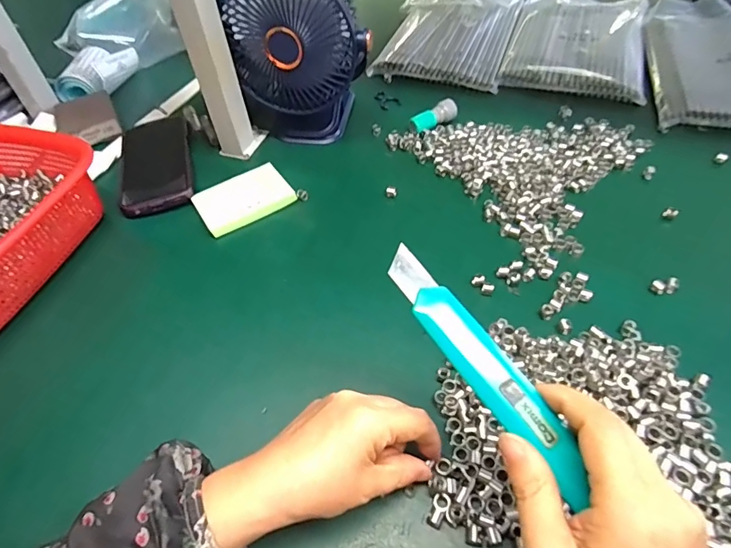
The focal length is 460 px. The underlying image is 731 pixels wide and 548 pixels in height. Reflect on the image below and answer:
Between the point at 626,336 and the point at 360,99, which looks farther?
the point at 360,99

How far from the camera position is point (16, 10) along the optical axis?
1358 mm

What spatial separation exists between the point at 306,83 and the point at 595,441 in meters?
0.460

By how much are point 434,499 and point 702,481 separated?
17.0cm

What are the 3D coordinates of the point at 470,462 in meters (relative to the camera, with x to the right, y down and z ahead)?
(0.069, 0.124, 0.301)

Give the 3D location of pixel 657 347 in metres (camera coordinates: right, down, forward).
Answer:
(0.224, 0.057, 0.351)

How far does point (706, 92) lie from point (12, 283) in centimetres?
79.7

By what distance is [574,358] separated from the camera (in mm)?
338

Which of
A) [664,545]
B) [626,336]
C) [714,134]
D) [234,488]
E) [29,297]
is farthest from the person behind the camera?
[714,134]

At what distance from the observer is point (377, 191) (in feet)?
1.651

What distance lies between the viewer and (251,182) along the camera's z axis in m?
0.495

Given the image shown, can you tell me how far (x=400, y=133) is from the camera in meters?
0.557

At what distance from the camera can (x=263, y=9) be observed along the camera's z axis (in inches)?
18.48

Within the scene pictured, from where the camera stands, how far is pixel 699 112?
548 mm

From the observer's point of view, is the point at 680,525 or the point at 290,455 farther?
the point at 290,455

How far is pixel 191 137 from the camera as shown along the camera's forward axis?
56.6cm

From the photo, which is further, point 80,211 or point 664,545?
point 80,211

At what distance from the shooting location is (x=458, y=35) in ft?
2.270

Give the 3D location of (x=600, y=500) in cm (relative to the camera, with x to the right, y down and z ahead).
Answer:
(9.5, 9.2, 18.5)

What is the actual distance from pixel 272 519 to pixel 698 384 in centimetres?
31.0

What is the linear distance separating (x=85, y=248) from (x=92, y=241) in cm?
1.2

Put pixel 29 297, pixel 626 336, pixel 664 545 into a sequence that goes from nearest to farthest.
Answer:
pixel 664 545, pixel 626 336, pixel 29 297

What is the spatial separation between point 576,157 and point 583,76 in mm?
169
